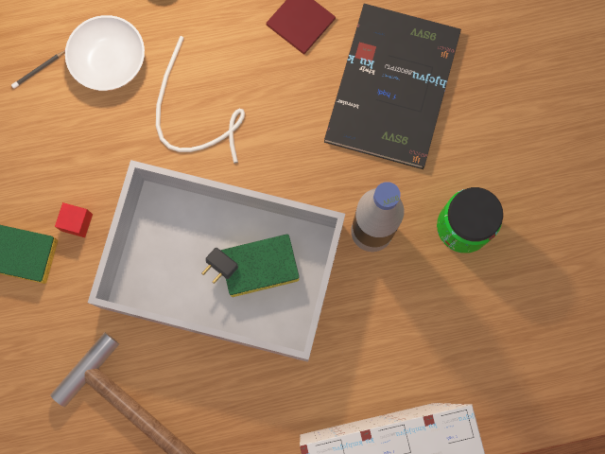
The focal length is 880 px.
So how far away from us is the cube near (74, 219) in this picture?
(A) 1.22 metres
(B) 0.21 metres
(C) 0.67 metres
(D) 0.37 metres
(A)
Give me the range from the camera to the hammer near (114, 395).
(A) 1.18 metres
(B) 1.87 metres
(A)
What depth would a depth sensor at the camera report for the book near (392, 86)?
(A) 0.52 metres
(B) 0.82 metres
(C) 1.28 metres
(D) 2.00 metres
(C)
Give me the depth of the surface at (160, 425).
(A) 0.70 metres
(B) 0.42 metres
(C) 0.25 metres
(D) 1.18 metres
(D)
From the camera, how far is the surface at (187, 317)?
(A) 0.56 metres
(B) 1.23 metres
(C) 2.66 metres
(B)
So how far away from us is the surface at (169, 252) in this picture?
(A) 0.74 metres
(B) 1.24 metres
(B)
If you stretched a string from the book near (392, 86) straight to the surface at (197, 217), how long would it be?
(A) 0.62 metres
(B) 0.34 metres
(B)
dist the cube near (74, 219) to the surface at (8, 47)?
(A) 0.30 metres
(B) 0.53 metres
(A)
